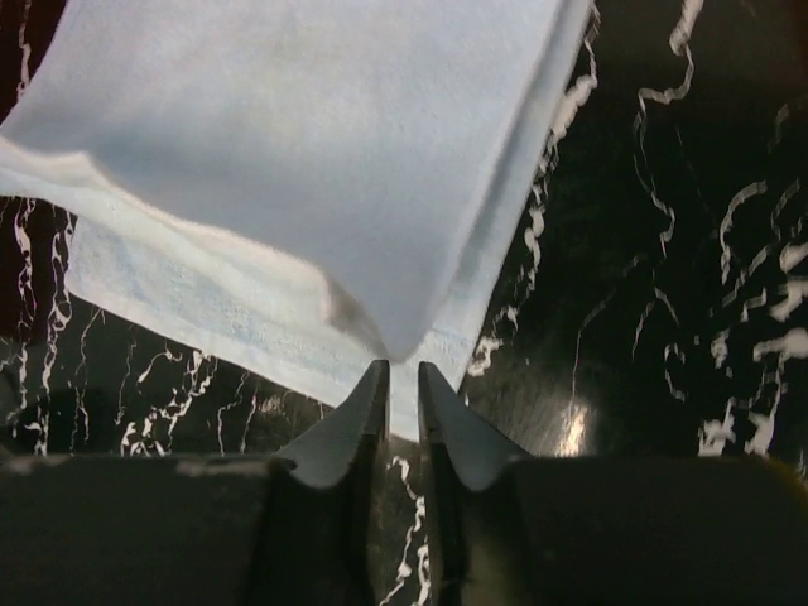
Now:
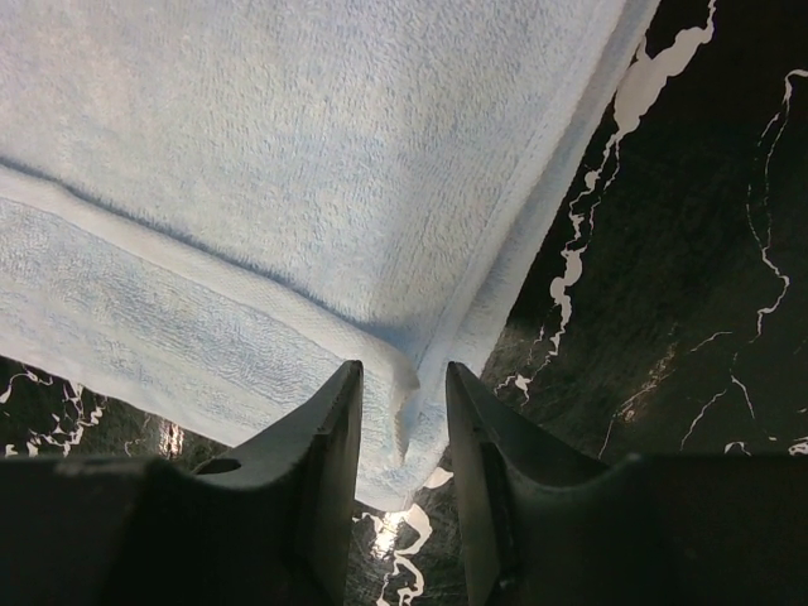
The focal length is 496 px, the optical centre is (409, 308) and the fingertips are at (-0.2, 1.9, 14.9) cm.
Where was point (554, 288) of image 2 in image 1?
[527, 238]
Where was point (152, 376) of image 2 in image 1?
[258, 337]
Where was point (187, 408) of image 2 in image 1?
[278, 362]
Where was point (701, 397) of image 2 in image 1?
[638, 309]
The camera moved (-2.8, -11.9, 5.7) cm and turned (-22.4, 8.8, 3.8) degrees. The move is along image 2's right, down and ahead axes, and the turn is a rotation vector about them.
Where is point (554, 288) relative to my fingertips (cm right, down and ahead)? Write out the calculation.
Same point in image 1: (527, 238)
Lens distortion: small
With the camera's turn undone = (527, 238) rotated by (22.4, -8.8, -3.8) degrees = (447, 15)
Shift in y = 15 - 288 = -273 px
Pixels from centre = 15 - 308 = -293 px
Depth = (focal length * move down - pixels from centre * move ahead) / shift = (496 * (-11.9) - (-293) * 5.7) / (-273) = (-5902.4 - (-1670.1)) / (-273) = -4232.3 / (-273) = 15.5 cm
Right of the camera = (x - centre x) * depth / focal length = (554 - 409) * 15.5 / 496 = 4.5 cm
Down from the camera = (y - centre y) * depth / focal length = (288 - 308) * 15.5 / 496 = -0.6 cm
Offset = (right, down, depth) - fingertips = (4.5, -0.6, 15.5) - (-0.2, 1.9, 14.9) = (4.7, -2.5, 0.6) cm
Between the fingers? no
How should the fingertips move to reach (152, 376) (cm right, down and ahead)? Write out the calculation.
Same point in image 1: (258, 337)
Lens distortion: small
With the camera's turn undone = (258, 337) rotated by (22.4, -8.8, -3.8) degrees = (154, 146)
Shift in y = 146 - 376 = -230 px
Pixels from centre = 146 - 308 = -162 px
Depth = (focal length * move down - pixels from centre * move ahead) / shift = (496 * (-11.9) - (-162) * 5.7) / (-230) = (-5902.4 - (-923.4)) / (-230) = -4979 / (-230) = 21.6 cm
Right of the camera: about -11.3 cm
Down from the camera: about 3.0 cm
Offset = (right, down, depth) - fingertips = (-11.3, 3.0, 21.6) - (-0.2, 1.9, 14.9) = (-11.1, 1.1, 6.7) cm
Between the fingers? no
